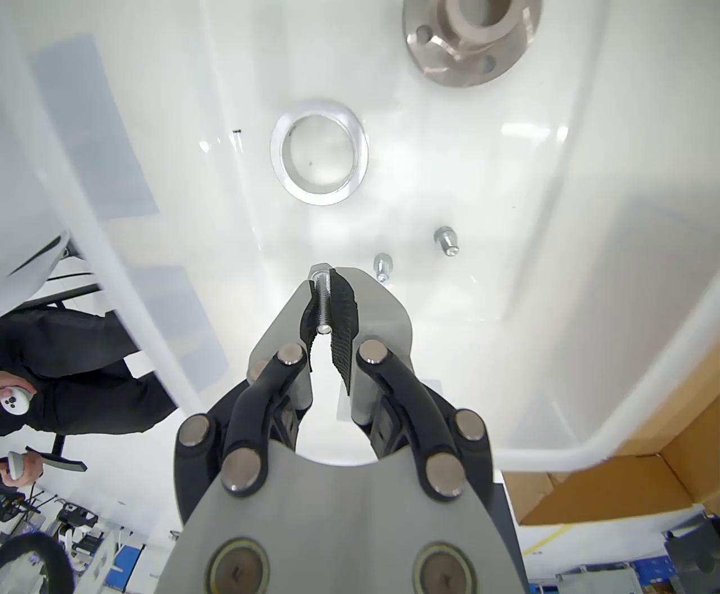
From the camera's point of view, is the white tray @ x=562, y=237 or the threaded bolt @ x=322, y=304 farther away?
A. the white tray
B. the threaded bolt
A
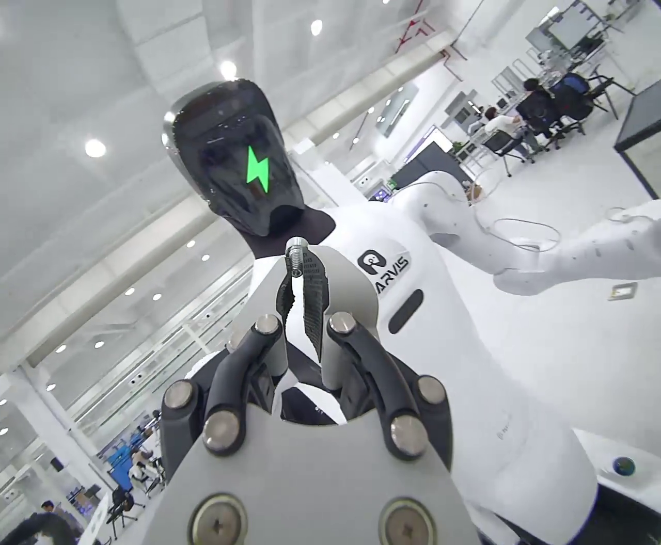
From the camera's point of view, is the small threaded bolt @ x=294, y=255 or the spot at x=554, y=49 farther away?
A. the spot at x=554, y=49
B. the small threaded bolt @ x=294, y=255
A
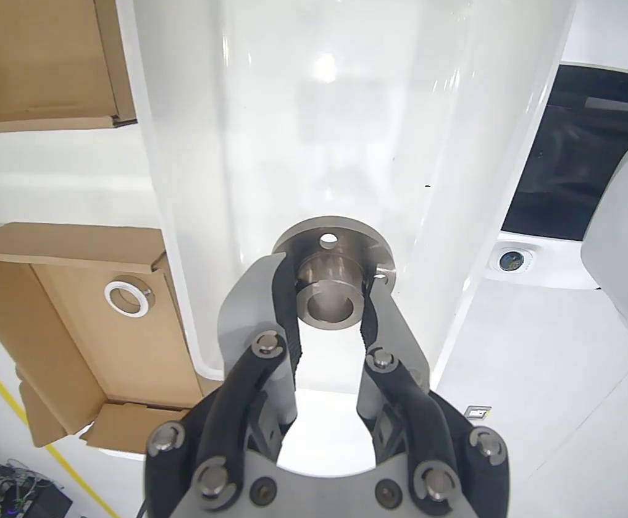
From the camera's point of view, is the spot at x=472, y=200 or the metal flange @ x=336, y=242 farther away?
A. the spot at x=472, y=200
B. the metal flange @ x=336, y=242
A
